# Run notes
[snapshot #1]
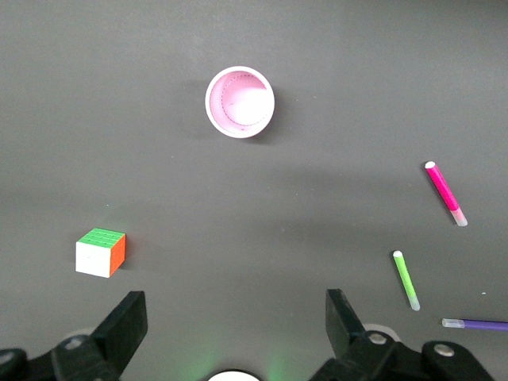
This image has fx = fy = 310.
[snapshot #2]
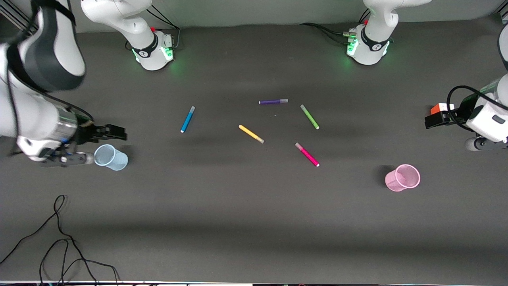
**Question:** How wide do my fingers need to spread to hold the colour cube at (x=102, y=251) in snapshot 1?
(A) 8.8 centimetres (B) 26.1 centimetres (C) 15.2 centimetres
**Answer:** (A) 8.8 centimetres

